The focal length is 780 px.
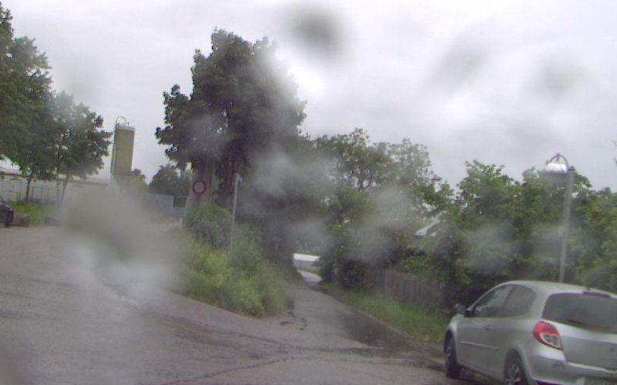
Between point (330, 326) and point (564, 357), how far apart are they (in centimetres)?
1096

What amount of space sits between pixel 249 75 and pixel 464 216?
21.8 m

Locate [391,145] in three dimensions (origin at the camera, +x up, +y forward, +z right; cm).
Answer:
(380, 6731, 697)

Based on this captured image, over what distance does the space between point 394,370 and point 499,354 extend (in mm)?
2101

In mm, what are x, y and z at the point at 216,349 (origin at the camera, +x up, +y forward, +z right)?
(-2052, 10386, -1261)

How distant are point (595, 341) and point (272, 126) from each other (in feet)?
99.3

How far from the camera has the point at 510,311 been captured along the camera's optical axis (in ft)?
32.2

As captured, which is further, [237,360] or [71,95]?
[71,95]

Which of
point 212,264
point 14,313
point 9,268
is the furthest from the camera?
point 212,264

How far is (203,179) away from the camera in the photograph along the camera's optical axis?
42604mm

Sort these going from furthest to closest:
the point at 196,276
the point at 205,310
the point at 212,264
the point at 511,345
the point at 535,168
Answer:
the point at 535,168 > the point at 212,264 > the point at 196,276 > the point at 205,310 > the point at 511,345

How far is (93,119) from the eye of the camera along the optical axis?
193 feet

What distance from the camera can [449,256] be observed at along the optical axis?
18.4 meters

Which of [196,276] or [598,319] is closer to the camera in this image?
[598,319]

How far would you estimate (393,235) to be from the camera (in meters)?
28.8

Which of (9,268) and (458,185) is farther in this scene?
(458,185)

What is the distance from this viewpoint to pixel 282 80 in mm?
40018

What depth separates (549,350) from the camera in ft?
28.5

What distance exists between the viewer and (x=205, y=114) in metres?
37.2

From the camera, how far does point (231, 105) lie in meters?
38.1

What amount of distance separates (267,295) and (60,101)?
4532 cm

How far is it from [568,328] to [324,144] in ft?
197

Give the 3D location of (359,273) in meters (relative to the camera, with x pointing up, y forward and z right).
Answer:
(-3.00, 29.82, 1.89)
